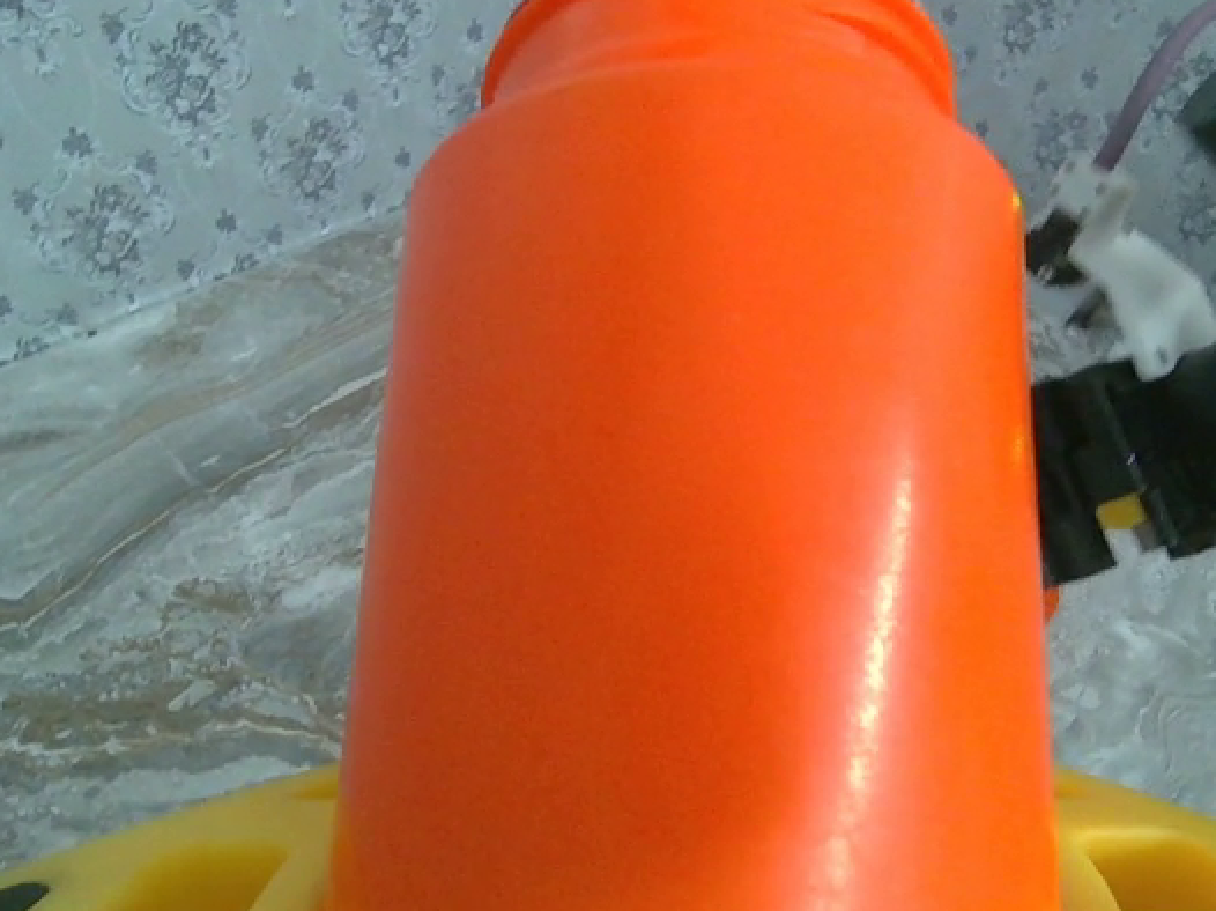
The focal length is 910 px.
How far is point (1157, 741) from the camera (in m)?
0.373
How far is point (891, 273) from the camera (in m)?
0.059
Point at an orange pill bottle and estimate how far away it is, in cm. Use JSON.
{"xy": [699, 410], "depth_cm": 5.5}
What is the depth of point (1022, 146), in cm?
68.4
